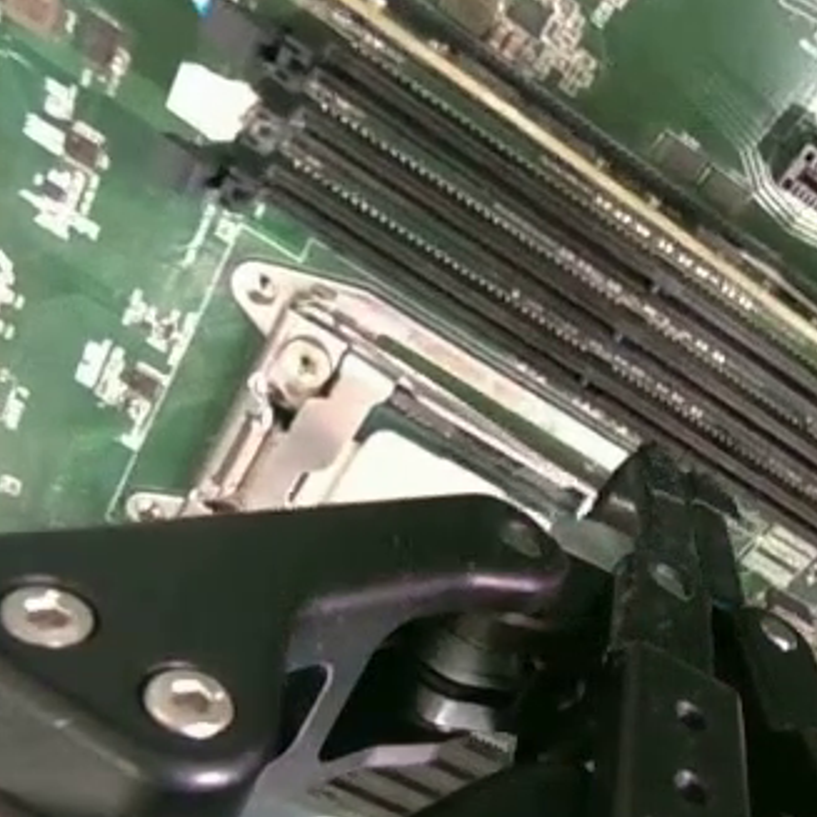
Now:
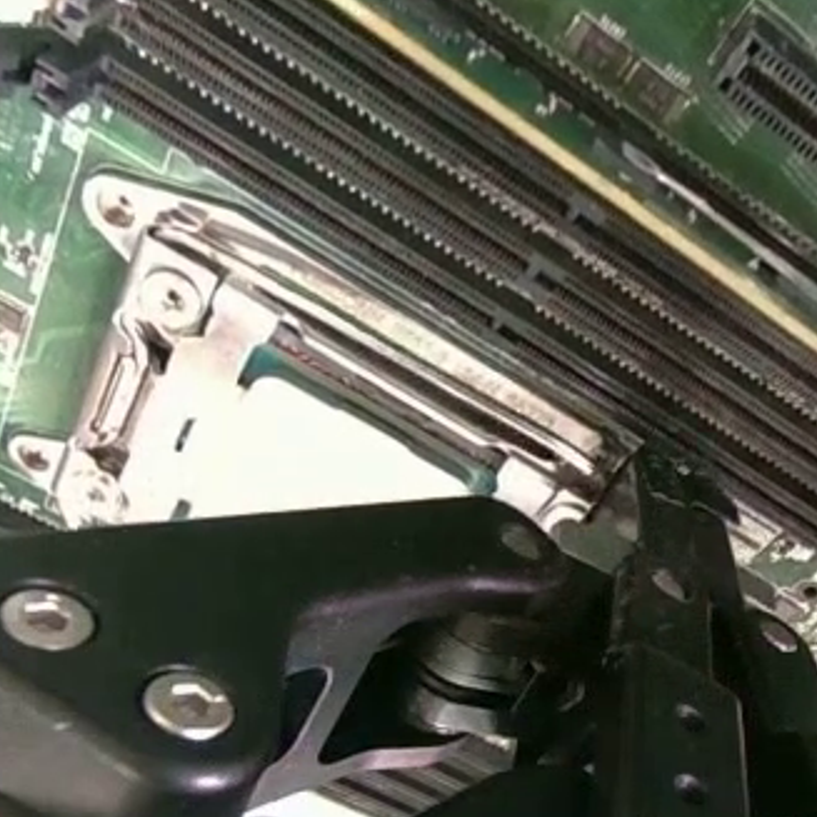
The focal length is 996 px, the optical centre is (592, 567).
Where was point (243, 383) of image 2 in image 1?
[358, 438]
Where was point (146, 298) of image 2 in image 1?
[282, 364]
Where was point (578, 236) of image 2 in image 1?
[656, 305]
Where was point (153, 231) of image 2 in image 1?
[293, 307]
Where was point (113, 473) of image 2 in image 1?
hidden
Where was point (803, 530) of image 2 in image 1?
out of view
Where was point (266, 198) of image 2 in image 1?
[392, 278]
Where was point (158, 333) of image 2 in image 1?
[284, 396]
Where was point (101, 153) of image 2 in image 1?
[249, 244]
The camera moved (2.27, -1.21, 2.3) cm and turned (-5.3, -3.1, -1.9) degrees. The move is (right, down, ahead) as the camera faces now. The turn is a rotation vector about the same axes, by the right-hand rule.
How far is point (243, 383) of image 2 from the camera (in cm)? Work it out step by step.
Match in image 1: (358, 438)
Lens distortion: small
Without the rotation = (358, 438) rotated by (5.3, 3.1, 1.9) degrees = (417, 338)
Shift in x = 417 - 243 = 174 px
Pixels from centre = 417 - 592 = -175 px
Depth = (focal length × move right - pixels from centre × move ahead) / shift = (996 × 2.27 - (-175) × 2.3) / 174 = (2260.92 - (-402.5)) / 174 = 2663.42 / 174 = 15.3 cm
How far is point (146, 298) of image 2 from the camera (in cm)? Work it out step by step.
Match in image 1: (282, 364)
Lens distortion: small
Without the rotation = (282, 364) rotated by (5.3, 3.1, 1.9) degrees = (342, 260)
Shift in x = 342 - 146 = 196 px
Pixels from centre = 342 - 592 = -250 px
Depth = (focal length × move right - pixels from centre × move ahead) / shift = (996 × 2.27 - (-250) × 2.3) / 196 = (2260.92 - (-575)) / 196 = 2835.92 / 196 = 14.5 cm
